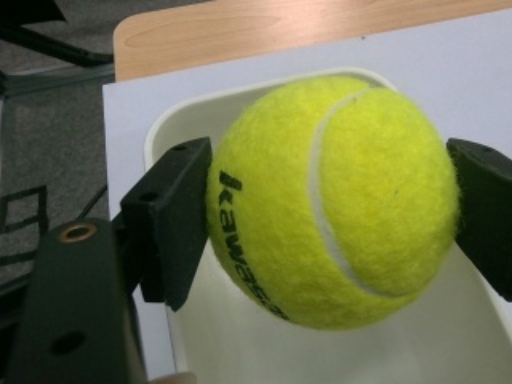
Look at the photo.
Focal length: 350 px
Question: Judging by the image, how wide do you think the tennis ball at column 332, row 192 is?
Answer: 6.6 cm.

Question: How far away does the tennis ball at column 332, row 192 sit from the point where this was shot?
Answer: 7.5 cm.

